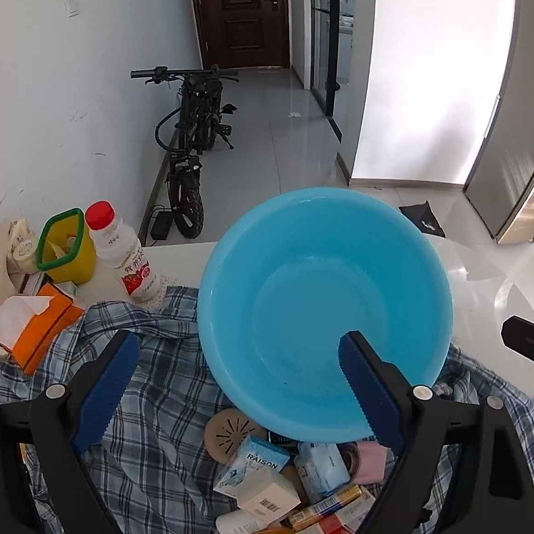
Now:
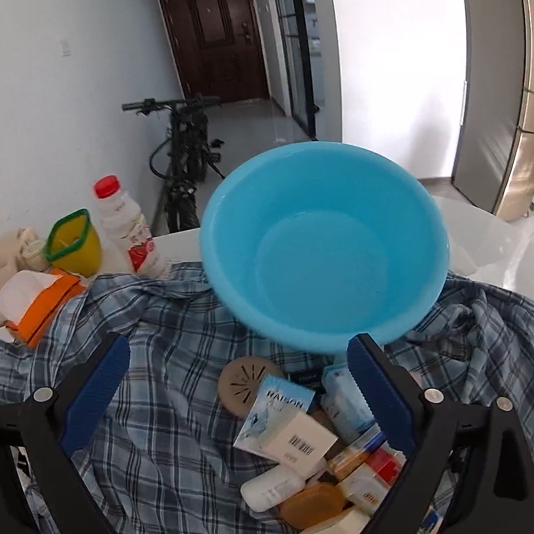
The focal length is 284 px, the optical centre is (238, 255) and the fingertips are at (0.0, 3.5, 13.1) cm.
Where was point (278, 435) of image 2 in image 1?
[251, 497]
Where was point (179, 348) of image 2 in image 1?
[170, 396]
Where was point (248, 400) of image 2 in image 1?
[229, 452]
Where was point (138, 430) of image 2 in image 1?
[131, 465]
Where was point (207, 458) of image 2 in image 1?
[189, 494]
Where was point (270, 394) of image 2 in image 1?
[249, 457]
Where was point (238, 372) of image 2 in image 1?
[223, 425]
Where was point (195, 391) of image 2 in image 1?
[183, 436]
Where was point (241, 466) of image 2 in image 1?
[218, 499]
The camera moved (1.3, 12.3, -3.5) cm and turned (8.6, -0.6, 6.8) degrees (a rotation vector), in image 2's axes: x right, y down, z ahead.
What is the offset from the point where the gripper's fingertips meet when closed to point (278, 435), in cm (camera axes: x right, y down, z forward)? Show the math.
In image 1: (251, 497)
Lens distortion: too large to triangulate
Depth by eye: about 21.1 cm
Right of the camera: about 3.5 cm
Down from the camera: about 15.7 cm
From the fingertips = (right, down, depth) - fingertips = (3.5, 15.7, 21.1) - (0.0, 3.5, 13.1) = (3.5, 12.2, 8.0) cm
Is that point where the fingertips would close? no
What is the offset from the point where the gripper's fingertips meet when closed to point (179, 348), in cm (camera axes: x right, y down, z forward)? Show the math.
In image 1: (170, 396)
Lens distortion: too large to triangulate
Depth by eye: about 32.9 cm
Right of the camera: about -7.2 cm
Down from the camera: about 11.4 cm
From the fingertips = (right, down, depth) - fingertips = (-7.2, 11.4, 32.9) - (0.0, 3.5, 13.1) = (-7.2, 7.9, 19.8) cm
Is that point where the fingertips would close? no
